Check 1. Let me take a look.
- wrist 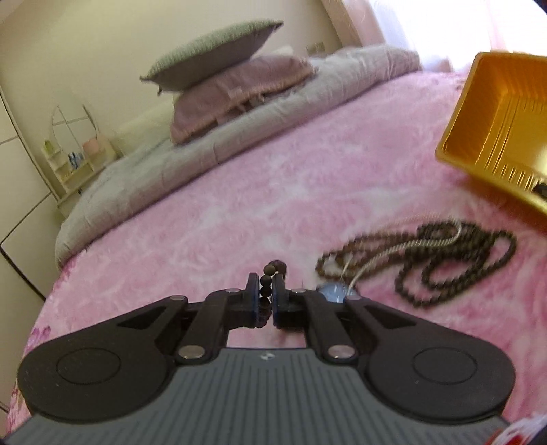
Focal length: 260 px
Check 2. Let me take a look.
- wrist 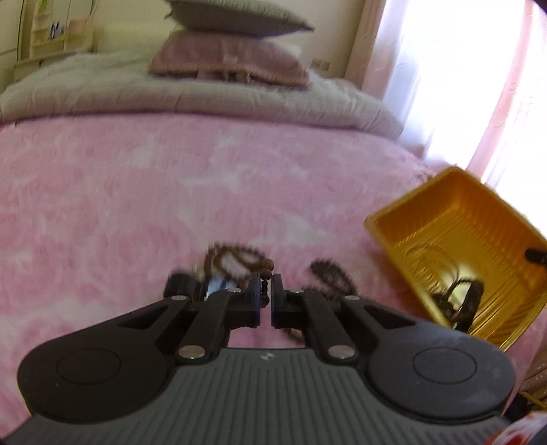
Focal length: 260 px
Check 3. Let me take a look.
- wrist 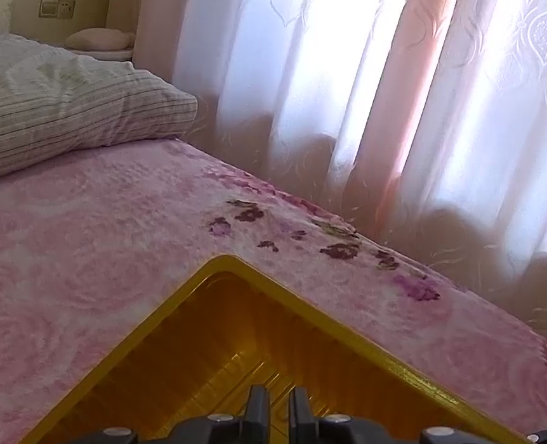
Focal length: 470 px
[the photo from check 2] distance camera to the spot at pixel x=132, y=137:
46.1 centimetres
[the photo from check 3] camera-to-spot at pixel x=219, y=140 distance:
160.7 centimetres
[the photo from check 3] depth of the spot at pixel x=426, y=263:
120.2 centimetres
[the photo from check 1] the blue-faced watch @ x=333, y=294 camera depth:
20.9 centimetres
